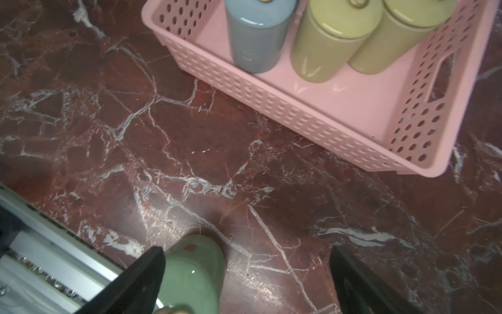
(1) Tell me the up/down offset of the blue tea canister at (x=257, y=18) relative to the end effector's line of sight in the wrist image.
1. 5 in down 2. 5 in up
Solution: 2. 5 in up
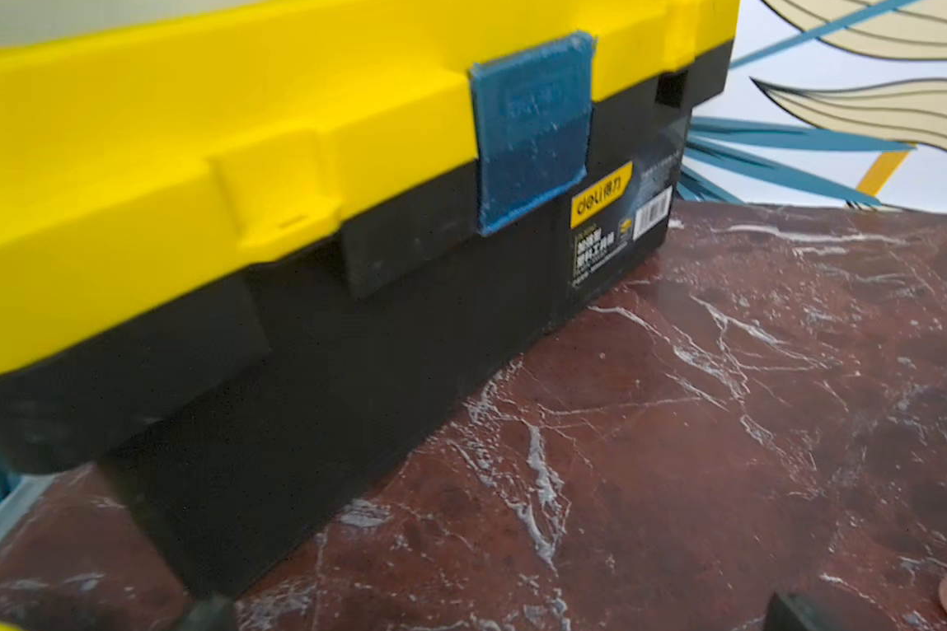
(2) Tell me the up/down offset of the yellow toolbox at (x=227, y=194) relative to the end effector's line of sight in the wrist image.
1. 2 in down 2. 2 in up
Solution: 2. 2 in up
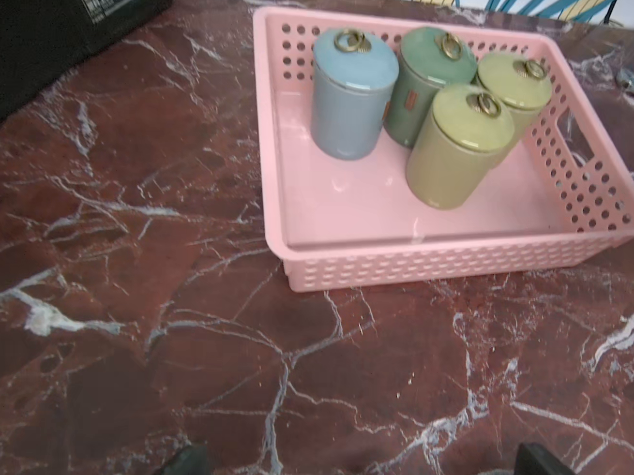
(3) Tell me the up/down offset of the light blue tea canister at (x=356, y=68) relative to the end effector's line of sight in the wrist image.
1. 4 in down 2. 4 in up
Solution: 2. 4 in up
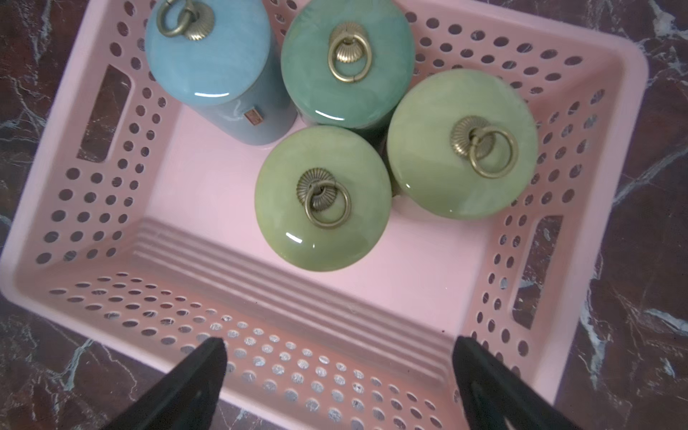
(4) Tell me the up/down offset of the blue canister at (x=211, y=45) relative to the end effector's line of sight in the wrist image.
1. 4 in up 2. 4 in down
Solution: 1. 4 in up
